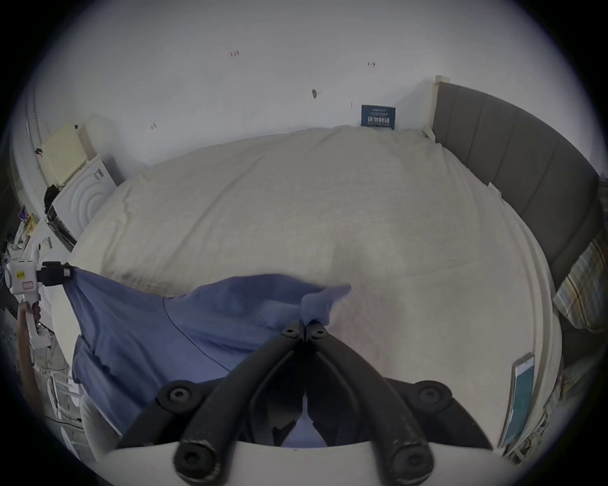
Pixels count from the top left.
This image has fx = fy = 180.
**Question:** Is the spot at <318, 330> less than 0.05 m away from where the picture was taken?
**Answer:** no

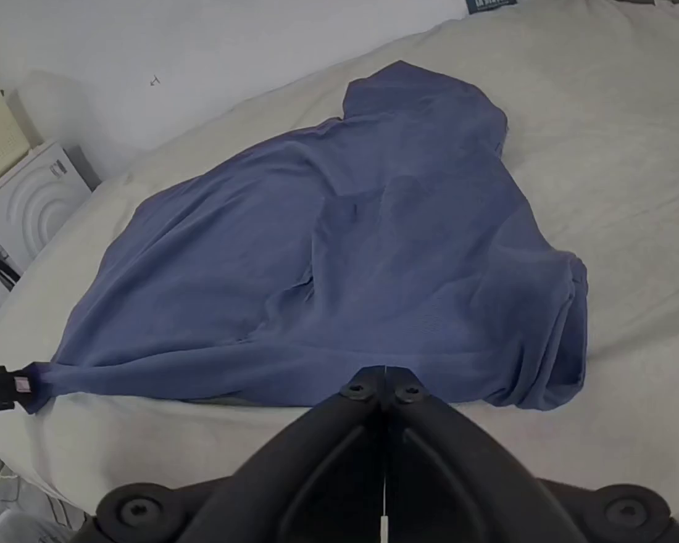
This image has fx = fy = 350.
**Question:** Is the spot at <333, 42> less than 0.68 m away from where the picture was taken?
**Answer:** no

